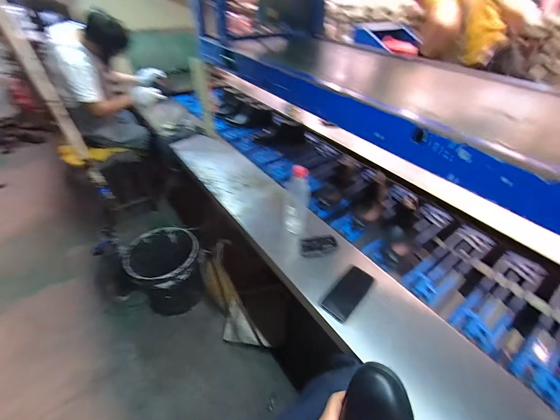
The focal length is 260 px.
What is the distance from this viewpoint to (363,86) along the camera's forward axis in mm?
1566

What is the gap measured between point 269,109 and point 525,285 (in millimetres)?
1317

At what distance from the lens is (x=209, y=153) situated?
4.081ft

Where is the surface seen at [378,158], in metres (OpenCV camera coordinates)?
(0.785, -0.410, 2.099)

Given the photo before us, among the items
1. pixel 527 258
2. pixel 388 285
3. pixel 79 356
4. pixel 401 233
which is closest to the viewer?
pixel 388 285

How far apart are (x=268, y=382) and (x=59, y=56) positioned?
1.86 meters

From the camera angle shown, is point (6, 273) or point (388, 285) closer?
point (388, 285)

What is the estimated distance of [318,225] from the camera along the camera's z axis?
0.84m

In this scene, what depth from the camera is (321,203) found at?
992mm

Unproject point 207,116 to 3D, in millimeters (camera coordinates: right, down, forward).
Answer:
(-378, -487, 1361)

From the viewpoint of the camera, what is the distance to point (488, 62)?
3.813 feet

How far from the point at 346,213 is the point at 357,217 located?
61 mm

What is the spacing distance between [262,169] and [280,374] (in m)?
0.94

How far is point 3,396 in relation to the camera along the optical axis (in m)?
1.12

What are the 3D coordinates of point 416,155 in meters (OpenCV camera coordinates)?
(0.261, -0.104, 0.503)

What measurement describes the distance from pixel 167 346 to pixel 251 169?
0.91 m

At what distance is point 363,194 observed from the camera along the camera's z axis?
101.8 centimetres

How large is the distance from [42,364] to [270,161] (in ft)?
4.61

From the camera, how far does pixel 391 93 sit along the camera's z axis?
139.8cm

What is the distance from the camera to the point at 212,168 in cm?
116.7

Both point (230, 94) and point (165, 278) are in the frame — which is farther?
point (230, 94)

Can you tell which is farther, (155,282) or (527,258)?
(155,282)

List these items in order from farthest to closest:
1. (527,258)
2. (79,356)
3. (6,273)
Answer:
(6,273) > (79,356) > (527,258)
